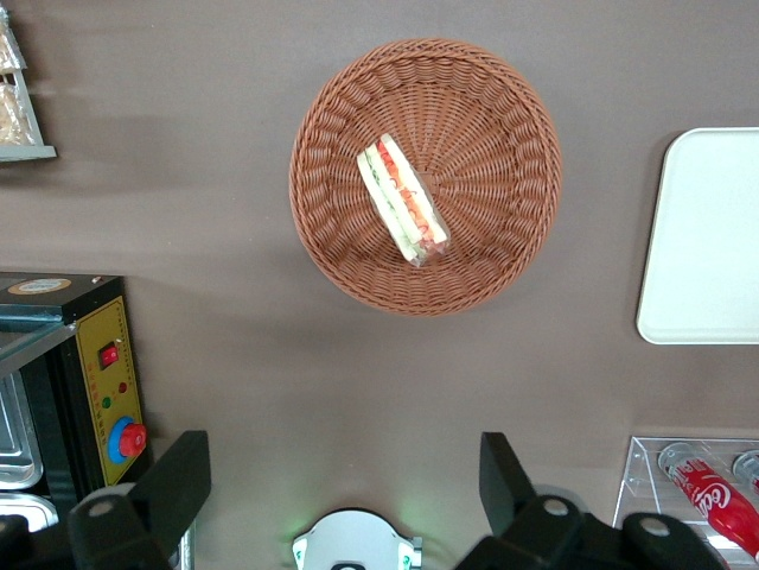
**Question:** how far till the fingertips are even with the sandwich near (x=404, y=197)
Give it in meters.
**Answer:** That'd be 0.319 m.

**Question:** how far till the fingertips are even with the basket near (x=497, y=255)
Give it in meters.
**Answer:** That'd be 0.391 m.

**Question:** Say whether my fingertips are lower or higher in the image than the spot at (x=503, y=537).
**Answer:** In the image, the fingertips appear higher than the spot at (x=503, y=537).

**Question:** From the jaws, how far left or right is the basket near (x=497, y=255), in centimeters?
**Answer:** My estimate is 15.0 cm to the right.

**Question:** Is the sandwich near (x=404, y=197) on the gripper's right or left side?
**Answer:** Right, judging by the image.

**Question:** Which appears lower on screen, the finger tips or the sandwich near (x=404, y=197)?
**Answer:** In the picture, the finger tips appear lower than the sandwich near (x=404, y=197).

